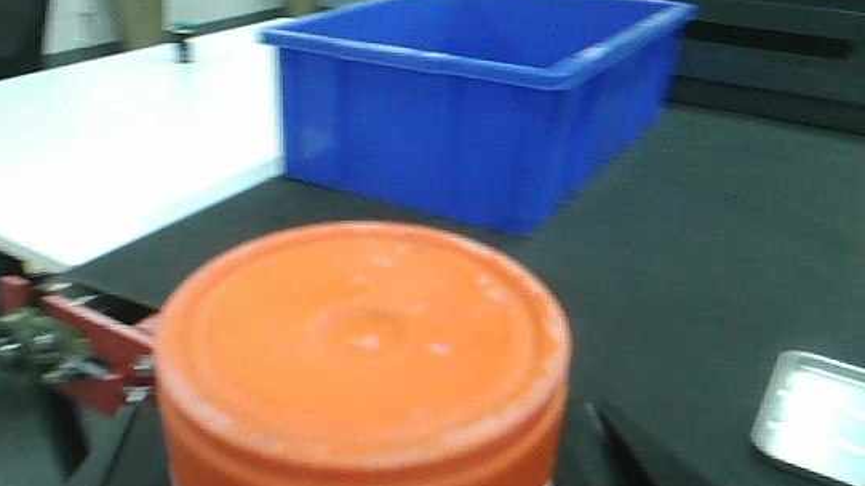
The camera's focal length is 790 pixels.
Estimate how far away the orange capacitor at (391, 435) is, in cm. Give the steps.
Actual span ~ 3.9 cm
Opposite edges: (165, 435), (558, 435)
Apparent span = 558 - 165 = 393 px
Distance from the camera = focal length * actual span / apparent span = 790 * 3.9 / 393 = 7.8 cm
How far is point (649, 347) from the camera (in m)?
0.63
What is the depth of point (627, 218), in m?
0.86
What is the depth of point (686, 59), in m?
1.19
